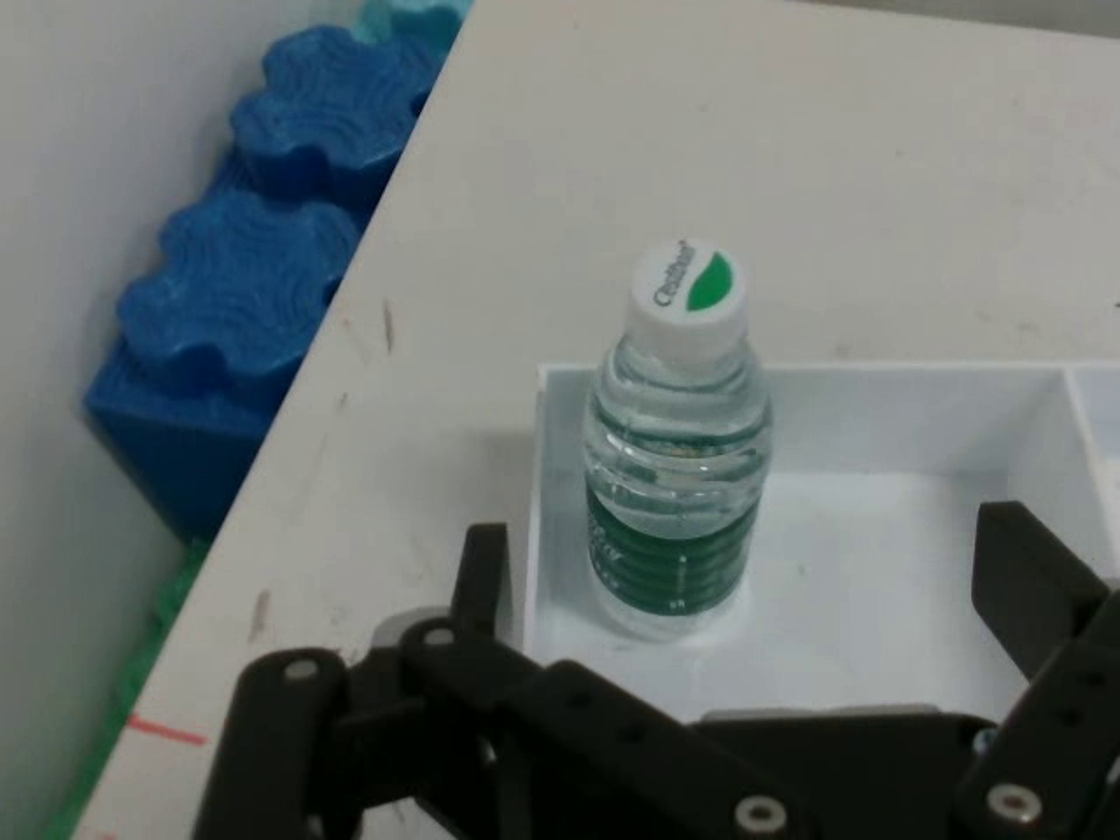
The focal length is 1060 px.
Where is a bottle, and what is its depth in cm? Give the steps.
Position in the image: (679, 447)
Endpoints: (583, 434), (770, 434)
Apparent span = 770 - 583 = 187 px
Real span ≈ 5.6 cm
Depth = focal length * real span / apparent span = 1060 * 5.6 / 187 = 31.7 cm
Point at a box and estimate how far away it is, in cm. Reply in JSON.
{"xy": [840, 578], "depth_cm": 42.6}
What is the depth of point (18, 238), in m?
0.523
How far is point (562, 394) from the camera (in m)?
0.401
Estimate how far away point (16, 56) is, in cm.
50.0
